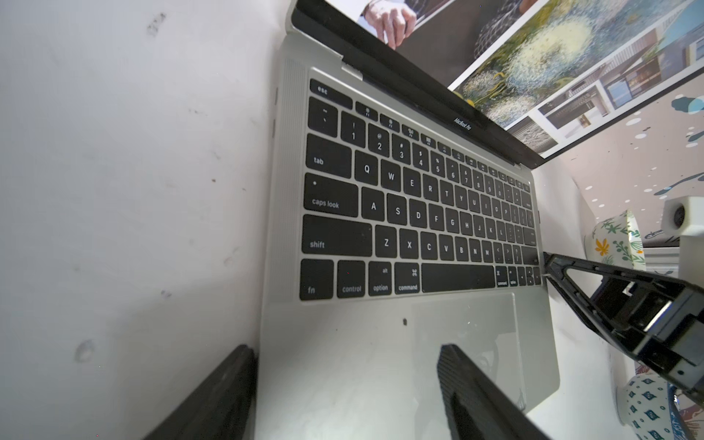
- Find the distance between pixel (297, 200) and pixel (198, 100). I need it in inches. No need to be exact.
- Approximately 2 inches.
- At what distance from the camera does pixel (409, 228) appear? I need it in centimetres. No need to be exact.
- Estimated at 15 centimetres.
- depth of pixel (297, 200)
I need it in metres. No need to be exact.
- Around 0.11 metres.
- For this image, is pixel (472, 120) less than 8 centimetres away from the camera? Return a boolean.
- false
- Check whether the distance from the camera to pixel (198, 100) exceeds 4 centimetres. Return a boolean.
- true
